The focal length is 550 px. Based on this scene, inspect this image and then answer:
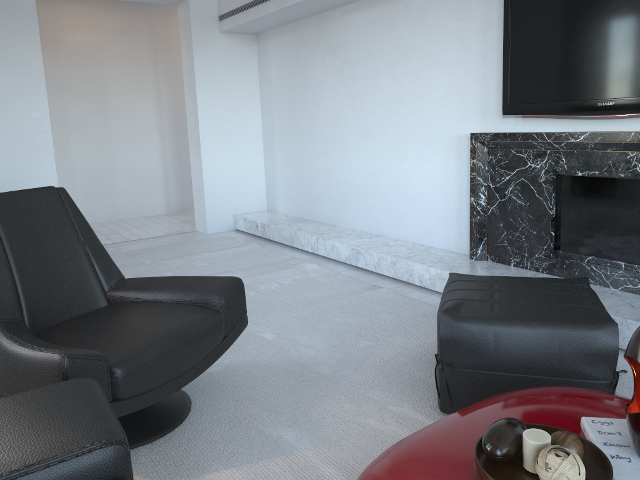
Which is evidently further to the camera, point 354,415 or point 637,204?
point 637,204

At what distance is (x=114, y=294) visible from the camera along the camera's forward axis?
2.19m

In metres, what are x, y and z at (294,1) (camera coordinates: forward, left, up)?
(4.08, 0.19, 1.59)

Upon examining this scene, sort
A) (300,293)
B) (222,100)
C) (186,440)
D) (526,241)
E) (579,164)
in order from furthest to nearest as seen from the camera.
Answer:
(222,100) > (300,293) > (526,241) > (579,164) > (186,440)

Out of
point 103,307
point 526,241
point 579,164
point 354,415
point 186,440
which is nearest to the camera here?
point 186,440

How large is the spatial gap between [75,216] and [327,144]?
2.73 meters

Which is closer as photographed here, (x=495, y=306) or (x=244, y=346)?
(x=495, y=306)

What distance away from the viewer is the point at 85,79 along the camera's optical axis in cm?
607

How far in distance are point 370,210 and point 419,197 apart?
559 millimetres

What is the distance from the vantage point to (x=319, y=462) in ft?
5.46

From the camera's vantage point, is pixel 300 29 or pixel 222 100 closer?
pixel 300 29

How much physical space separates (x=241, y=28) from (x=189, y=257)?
7.07 feet

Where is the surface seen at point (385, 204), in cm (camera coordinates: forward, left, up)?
(411, -49, 10)

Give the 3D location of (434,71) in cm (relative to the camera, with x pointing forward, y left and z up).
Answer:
(355, -73, 94)

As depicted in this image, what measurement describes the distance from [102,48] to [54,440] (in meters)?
5.83

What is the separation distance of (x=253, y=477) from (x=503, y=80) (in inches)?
92.4

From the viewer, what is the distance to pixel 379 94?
4.01m

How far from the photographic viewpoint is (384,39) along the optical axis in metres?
3.90

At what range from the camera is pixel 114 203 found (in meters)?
6.39

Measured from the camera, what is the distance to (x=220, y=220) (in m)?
5.43

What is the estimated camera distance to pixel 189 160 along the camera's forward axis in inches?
269

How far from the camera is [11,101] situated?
432 cm

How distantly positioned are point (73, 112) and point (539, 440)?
6.09m
